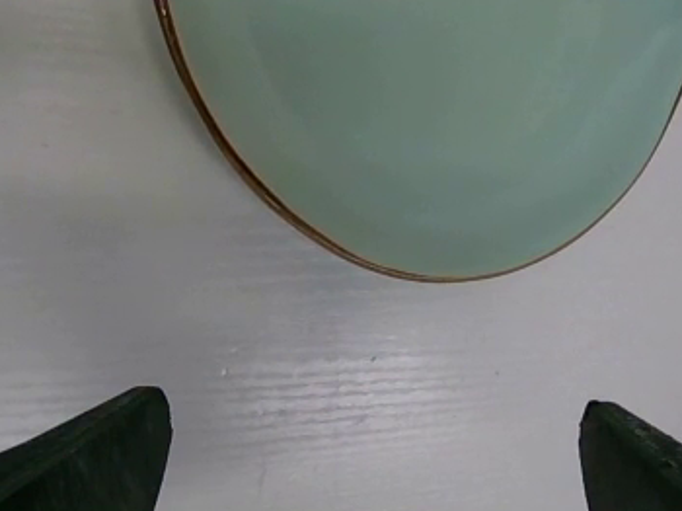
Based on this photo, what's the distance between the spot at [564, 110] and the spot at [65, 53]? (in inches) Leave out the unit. 6.4
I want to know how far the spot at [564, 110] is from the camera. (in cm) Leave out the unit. 27.0
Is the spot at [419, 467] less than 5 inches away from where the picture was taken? no
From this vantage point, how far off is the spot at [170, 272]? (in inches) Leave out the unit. 9.2
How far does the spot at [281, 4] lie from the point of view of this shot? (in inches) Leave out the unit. 9.0
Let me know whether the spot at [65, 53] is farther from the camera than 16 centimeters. yes
